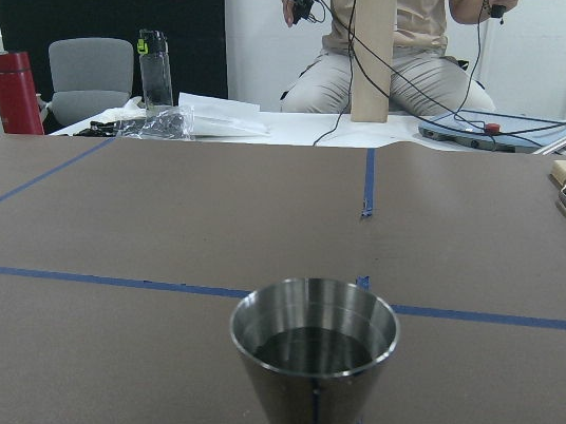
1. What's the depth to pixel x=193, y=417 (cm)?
26 cm.
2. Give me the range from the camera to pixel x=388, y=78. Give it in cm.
I'd estimate 126 cm.
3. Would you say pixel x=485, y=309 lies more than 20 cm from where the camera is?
yes
